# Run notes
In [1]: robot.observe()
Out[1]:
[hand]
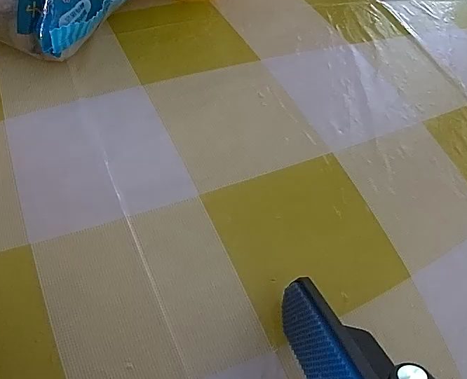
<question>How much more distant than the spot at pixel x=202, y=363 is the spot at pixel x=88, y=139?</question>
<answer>0.035 metres</answer>
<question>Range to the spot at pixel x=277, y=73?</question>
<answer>0.183 metres</answer>
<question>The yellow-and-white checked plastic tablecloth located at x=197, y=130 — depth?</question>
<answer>0.157 metres</answer>
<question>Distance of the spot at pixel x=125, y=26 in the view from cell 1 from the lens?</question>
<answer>0.186 metres</answer>
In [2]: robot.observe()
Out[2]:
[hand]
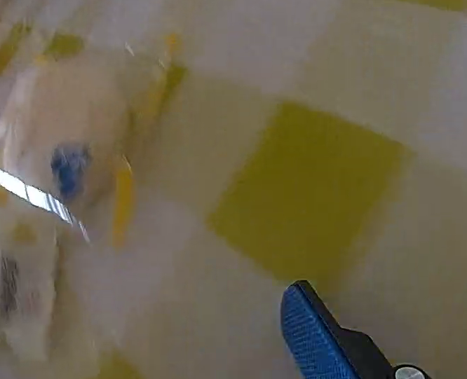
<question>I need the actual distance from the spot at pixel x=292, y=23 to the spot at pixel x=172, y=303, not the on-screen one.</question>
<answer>0.114 metres</answer>
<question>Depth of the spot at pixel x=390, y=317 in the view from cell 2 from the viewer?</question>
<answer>0.104 metres</answer>
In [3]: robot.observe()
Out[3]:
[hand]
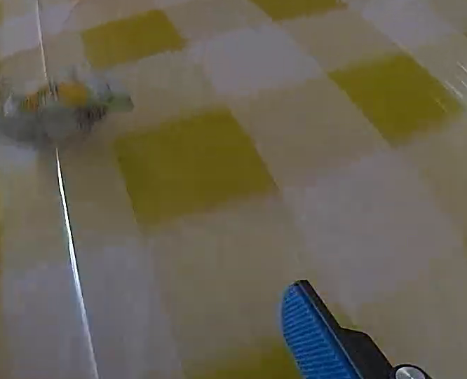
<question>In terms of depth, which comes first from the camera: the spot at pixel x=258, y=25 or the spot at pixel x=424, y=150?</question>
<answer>the spot at pixel x=424, y=150</answer>
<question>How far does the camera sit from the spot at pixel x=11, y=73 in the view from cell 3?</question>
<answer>0.225 metres</answer>
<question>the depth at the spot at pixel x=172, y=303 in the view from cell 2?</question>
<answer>0.140 metres</answer>
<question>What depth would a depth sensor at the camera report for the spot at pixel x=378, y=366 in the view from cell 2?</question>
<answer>0.083 metres</answer>
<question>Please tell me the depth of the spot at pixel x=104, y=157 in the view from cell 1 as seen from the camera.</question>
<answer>0.142 metres</answer>
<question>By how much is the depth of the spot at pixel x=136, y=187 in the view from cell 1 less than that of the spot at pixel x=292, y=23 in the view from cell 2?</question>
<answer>0.024 metres</answer>
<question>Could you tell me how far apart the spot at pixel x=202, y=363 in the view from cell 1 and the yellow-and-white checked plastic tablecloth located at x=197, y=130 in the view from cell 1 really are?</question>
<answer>0.083 metres</answer>
